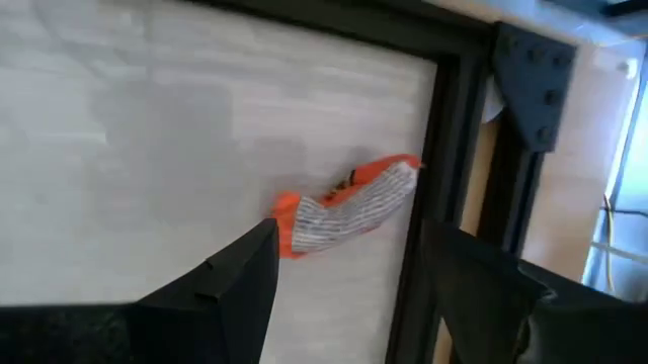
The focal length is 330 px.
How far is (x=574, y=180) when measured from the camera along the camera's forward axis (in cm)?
24.3

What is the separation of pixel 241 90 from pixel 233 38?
0.071 feet

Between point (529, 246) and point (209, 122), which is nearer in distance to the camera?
point (209, 122)

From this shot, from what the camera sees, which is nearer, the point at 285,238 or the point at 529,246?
the point at 285,238

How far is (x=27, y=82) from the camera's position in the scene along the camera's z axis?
119 mm

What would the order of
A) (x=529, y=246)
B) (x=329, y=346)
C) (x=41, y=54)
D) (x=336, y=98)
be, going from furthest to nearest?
1. (x=529, y=246)
2. (x=329, y=346)
3. (x=336, y=98)
4. (x=41, y=54)

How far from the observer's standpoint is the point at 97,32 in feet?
0.404

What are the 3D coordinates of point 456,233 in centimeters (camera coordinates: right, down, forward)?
(3.8, 1.5, 9.4)

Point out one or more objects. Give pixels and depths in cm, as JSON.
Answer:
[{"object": "stray candy", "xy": [345, 206], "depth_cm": 15.6}]

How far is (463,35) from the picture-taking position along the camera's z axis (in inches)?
6.86

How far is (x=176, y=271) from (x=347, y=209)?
8.4 centimetres

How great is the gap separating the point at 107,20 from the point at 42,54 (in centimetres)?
2.6

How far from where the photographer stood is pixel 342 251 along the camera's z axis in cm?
18.0

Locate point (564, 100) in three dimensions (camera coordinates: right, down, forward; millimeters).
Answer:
(148, -50, 201)

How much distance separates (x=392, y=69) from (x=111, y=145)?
0.134 m

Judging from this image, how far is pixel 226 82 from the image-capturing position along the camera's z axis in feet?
0.473

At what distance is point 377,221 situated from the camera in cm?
16.1

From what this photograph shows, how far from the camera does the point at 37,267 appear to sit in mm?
130
